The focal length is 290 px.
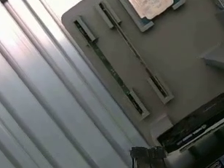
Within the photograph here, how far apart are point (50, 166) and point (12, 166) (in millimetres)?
51

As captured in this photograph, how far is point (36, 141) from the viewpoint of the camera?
387mm

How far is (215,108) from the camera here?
0.303 m

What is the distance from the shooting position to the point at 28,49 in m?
0.369

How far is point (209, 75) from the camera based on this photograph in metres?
0.355

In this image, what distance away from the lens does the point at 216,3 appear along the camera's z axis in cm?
33.5

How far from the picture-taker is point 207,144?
0.377m

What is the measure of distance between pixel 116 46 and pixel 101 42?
20mm

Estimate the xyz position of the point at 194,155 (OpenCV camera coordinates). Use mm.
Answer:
(109, 96, 379)

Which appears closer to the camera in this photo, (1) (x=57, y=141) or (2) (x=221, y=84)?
(2) (x=221, y=84)

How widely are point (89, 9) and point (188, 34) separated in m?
0.127

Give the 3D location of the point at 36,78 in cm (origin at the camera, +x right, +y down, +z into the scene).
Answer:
(-9.6, -0.8, 37.4)

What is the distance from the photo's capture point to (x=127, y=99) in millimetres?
339

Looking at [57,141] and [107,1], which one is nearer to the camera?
[107,1]

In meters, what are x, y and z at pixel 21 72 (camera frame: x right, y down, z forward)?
(-0.115, -0.014, 0.374)

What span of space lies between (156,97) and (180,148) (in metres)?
0.082

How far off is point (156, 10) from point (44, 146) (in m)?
0.226

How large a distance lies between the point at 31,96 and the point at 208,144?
0.788 ft

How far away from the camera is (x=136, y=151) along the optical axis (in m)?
0.153

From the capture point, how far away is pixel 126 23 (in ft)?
1.146

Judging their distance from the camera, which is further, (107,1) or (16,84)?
(16,84)
